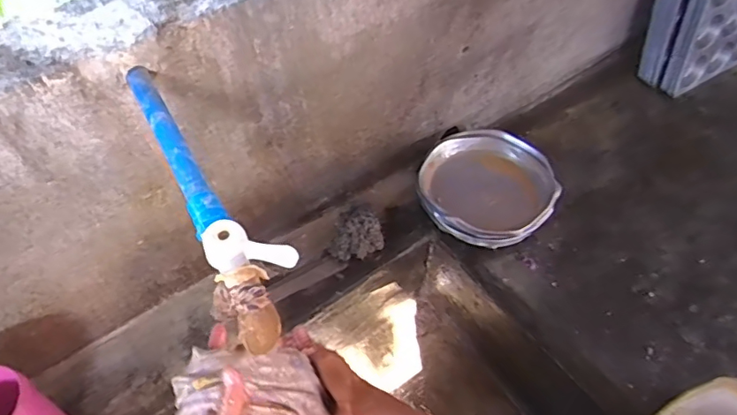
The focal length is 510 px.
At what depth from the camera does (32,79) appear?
1.405 feet

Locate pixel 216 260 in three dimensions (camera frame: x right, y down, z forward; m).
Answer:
(-0.105, 0.037, 0.354)

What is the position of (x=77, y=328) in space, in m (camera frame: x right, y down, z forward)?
(-0.374, 0.156, 0.658)

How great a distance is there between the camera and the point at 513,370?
0.791 meters

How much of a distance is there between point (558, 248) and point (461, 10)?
0.375 m

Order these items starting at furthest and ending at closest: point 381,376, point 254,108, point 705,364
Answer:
1. point 381,376
2. point 705,364
3. point 254,108

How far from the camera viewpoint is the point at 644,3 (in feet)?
2.902

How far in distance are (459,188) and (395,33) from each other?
25.4cm

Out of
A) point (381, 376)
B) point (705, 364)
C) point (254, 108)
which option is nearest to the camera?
point (254, 108)

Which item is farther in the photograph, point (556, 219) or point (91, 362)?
point (556, 219)

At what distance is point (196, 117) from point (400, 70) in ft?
0.959

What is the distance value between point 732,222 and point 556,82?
374mm

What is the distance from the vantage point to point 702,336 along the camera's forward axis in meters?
0.691

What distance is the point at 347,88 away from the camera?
26.42 inches

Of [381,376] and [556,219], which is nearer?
[556,219]

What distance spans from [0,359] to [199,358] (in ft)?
1.089

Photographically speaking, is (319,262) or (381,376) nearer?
(319,262)

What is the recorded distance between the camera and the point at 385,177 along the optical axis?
0.856m

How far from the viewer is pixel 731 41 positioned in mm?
977

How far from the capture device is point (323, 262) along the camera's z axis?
75.6 cm

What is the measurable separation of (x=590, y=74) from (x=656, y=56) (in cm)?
11.1

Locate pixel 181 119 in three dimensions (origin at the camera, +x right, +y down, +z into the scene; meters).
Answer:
(-0.198, -0.093, 0.542)

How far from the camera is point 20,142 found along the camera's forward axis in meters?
0.459
